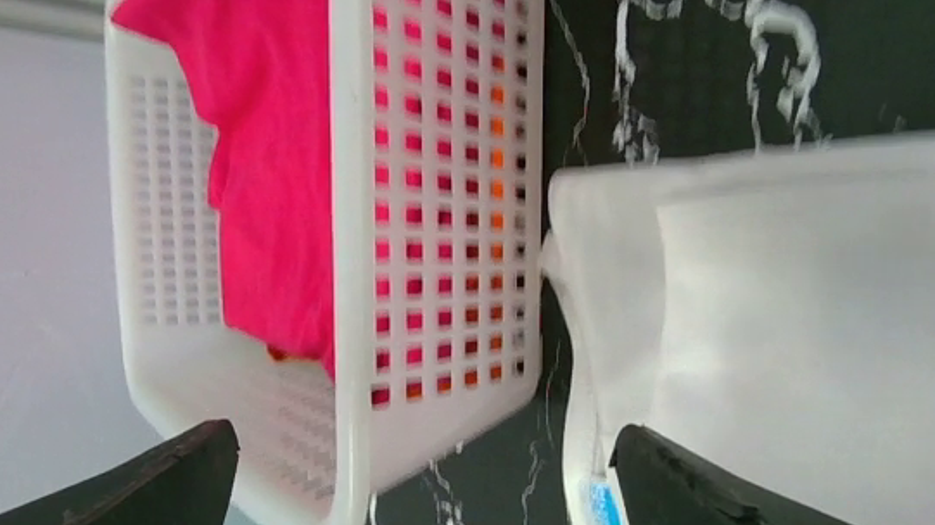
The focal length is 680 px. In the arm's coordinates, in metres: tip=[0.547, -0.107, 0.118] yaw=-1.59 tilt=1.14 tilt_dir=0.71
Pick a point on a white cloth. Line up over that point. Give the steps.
White cloth: at (775, 311)
Spot straight below the gripper: (679, 395)
Offset right in the image ≈ 0.025 m
Offset up in the image ≈ 0.026 m
Image right, in the arm's axes = (cos(yaw), sin(yaw)) = (cos(-1.59), sin(-1.59)) = (-0.019, -1.000)
Image up, in the arm's axes = (-sin(yaw), cos(yaw)) = (1.000, -0.019)
Move = offset right · image right + offset up · image up = 0.025 · (-0.019, -1.000) + 0.026 · (1.000, -0.019) = (0.026, -0.025) m
New position = tip + move = (0.547, -0.107) + (0.026, -0.025) = (0.573, -0.132) m
Length of the move = √(0.026² + (-0.025)²) = 0.036 m
Lined up before the move (within 0.02 m)? 0.036 ≥ 0.02, so no
